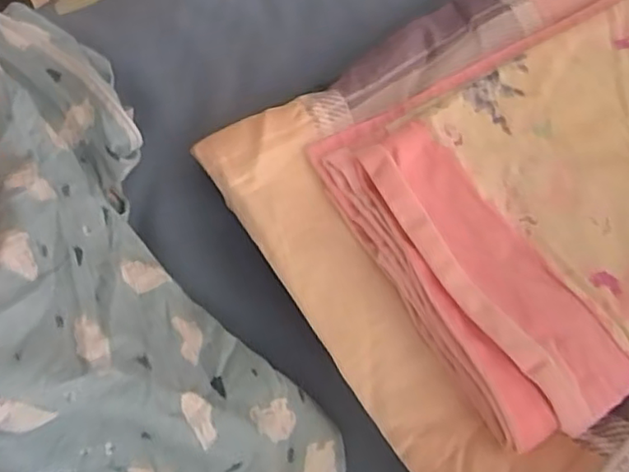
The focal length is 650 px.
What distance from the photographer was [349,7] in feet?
1.53

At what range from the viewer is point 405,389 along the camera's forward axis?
0.35 meters

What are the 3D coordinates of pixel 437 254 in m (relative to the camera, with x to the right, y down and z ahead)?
(0.065, 0.007, 0.360)

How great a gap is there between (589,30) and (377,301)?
241 mm

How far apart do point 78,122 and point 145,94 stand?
0.241 ft

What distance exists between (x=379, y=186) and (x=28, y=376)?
0.664 ft

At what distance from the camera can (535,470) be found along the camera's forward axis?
1.123ft

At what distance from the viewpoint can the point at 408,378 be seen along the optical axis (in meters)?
0.35

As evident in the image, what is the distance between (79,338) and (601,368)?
9.74 inches

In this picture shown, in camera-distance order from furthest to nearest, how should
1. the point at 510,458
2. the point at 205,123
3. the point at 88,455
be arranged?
the point at 205,123 → the point at 510,458 → the point at 88,455

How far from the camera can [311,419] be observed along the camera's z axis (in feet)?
1.18

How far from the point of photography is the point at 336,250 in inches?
14.92

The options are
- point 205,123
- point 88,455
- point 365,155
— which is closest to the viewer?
point 88,455

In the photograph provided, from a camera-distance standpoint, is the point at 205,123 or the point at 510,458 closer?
the point at 510,458

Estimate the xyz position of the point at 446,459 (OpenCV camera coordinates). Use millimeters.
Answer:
(61, 101, 336)

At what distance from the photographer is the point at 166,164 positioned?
414 millimetres

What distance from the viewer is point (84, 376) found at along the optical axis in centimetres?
26.4

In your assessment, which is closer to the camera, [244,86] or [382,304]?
[382,304]

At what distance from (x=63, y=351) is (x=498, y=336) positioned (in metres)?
0.20

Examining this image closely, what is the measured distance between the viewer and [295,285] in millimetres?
361

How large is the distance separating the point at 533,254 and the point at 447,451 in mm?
112

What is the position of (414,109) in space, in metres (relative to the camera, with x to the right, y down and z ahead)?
(0.062, -0.080, 0.403)

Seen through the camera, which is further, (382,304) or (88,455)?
(382,304)
